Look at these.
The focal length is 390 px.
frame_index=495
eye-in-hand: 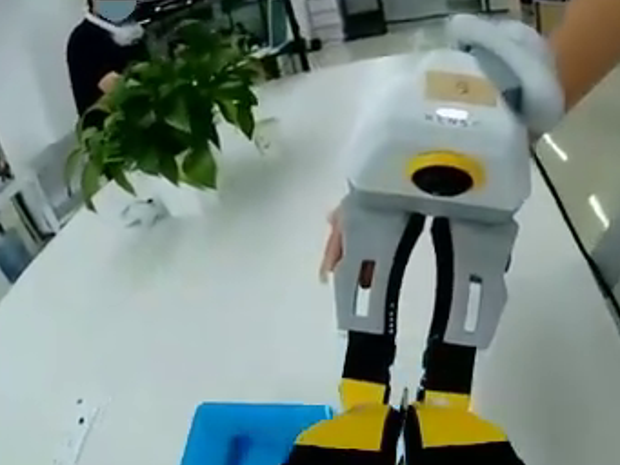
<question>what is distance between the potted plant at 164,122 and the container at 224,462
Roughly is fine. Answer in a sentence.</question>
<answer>Measured point to point, the potted plant at 164,122 and the container at 224,462 are 48 centimetres apart.</answer>
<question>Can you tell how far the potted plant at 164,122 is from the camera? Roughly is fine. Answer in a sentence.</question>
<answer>Looking through the camera, the potted plant at 164,122 is about 56 centimetres away.</answer>
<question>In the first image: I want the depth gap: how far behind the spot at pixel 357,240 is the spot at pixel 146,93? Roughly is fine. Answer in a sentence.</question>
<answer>Measured from the camera, the spot at pixel 146,93 sits behind the spot at pixel 357,240 by 40 centimetres.</answer>
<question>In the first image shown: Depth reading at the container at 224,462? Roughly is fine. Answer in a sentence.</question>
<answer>In camera coordinates, the container at 224,462 has a depth of 29 centimetres.</answer>
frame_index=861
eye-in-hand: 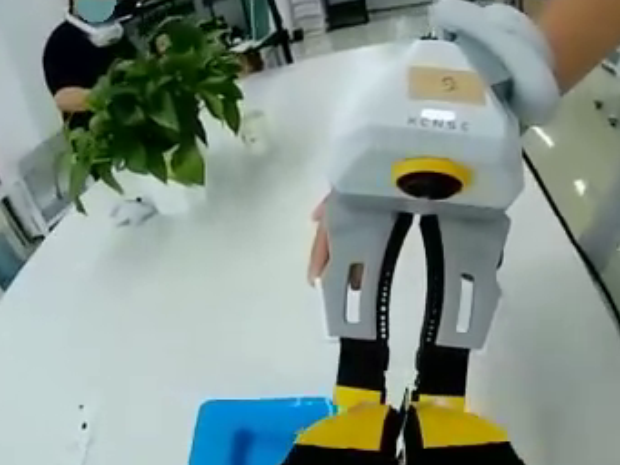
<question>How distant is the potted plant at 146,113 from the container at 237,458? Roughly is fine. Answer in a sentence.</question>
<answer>The direct distance between the container at 237,458 and the potted plant at 146,113 works out to 48 centimetres.</answer>
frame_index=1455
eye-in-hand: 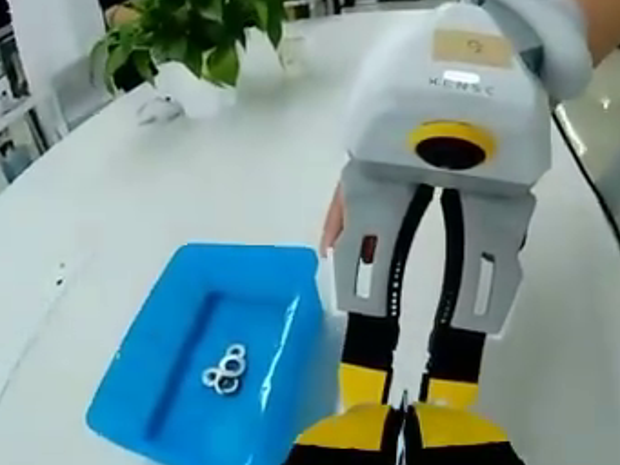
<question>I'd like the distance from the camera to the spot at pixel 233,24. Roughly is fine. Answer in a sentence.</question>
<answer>Seen from the camera, the spot at pixel 233,24 lies at a depth of 58 centimetres.</answer>
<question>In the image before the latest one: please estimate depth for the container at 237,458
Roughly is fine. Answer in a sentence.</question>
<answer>The container at 237,458 appears at a camera distance of 30 centimetres.</answer>
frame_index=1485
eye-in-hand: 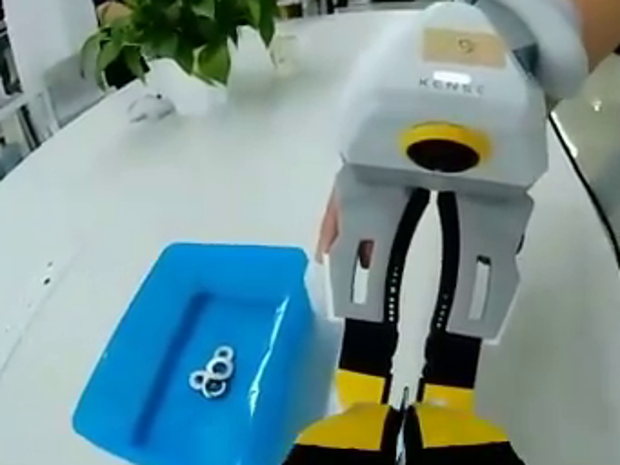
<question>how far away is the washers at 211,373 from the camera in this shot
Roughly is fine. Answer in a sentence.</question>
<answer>The camera's distance to the washers at 211,373 comes out to 25 centimetres.</answer>
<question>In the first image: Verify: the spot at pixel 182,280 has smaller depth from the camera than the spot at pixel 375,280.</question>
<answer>no</answer>
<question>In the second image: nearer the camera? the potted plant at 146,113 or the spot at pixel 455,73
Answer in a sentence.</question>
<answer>Of the two, the potted plant at 146,113 and the spot at pixel 455,73, the one nearest the camera is the spot at pixel 455,73.</answer>
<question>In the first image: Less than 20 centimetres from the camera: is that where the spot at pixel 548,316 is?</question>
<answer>no</answer>
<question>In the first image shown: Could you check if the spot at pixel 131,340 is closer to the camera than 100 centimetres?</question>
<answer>yes</answer>
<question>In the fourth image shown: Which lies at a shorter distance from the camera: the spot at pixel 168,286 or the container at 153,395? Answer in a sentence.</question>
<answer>Depth-wise, of the spot at pixel 168,286 and the container at 153,395, the nearer is the container at 153,395.</answer>
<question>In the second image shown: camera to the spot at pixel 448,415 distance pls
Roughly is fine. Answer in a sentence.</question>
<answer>The camera is separated from the spot at pixel 448,415 by 10 centimetres.</answer>
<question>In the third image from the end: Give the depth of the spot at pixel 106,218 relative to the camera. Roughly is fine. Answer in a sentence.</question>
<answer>The range from the camera to the spot at pixel 106,218 is 86 centimetres.</answer>
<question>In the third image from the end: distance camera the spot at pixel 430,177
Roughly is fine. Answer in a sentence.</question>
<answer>The spot at pixel 430,177 lies at roughly 12 centimetres from the camera.</answer>
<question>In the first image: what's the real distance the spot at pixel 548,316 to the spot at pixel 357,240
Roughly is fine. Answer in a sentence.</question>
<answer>The spot at pixel 548,316 and the spot at pixel 357,240 are 25 centimetres apart.</answer>
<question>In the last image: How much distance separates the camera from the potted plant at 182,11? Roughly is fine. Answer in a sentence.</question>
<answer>The potted plant at 182,11 sits 53 centimetres from the camera.</answer>
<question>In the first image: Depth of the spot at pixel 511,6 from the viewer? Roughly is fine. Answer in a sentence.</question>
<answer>Along the camera's viewing axis, the spot at pixel 511,6 is 477 centimetres out.</answer>
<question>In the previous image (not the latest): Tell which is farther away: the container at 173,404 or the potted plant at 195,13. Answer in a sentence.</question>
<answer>Depth comparison of the container at 173,404 and the potted plant at 195,13: the farther is the potted plant.</answer>
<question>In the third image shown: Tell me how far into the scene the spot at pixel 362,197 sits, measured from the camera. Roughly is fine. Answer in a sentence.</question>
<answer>From the lens, the spot at pixel 362,197 is about 17 centimetres away.</answer>
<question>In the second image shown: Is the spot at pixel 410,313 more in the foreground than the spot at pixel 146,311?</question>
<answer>yes</answer>
